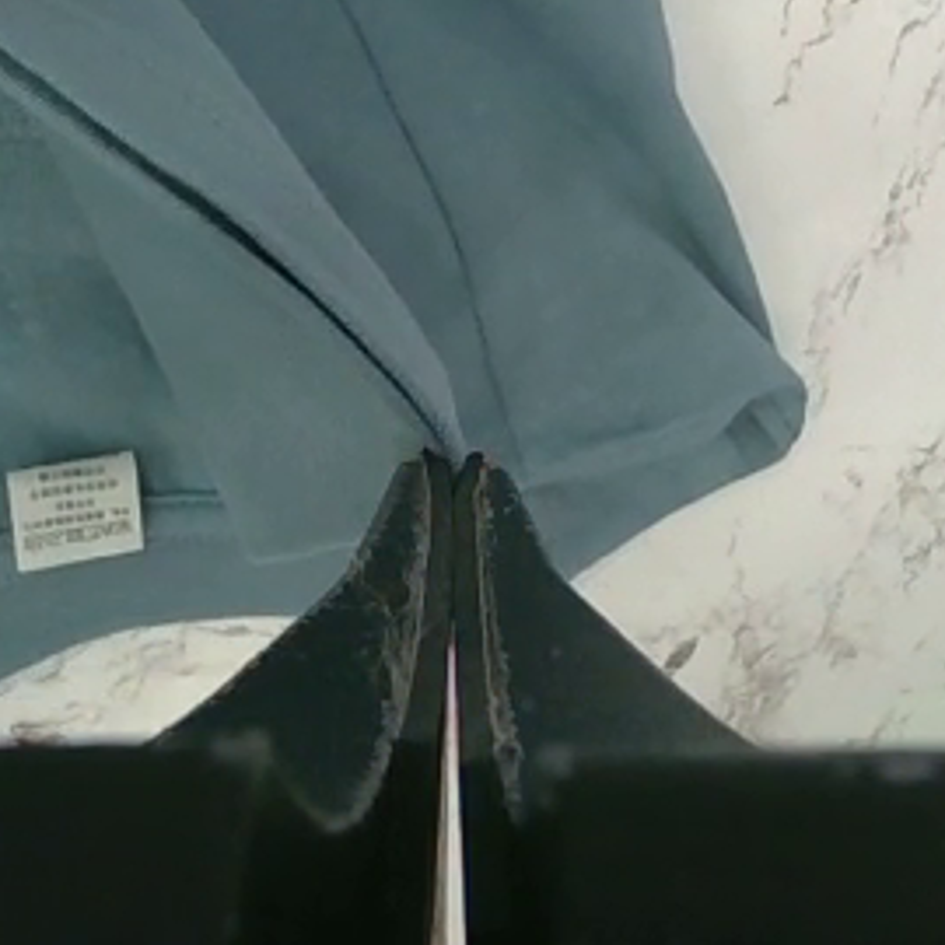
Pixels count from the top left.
Prompt: How wide does the label measure? Roughly is fine.
Response: Roughly 25mm.

Prompt: How far away from the viewer does the label sit? Roughly is fine.
Response: Roughly 269mm.

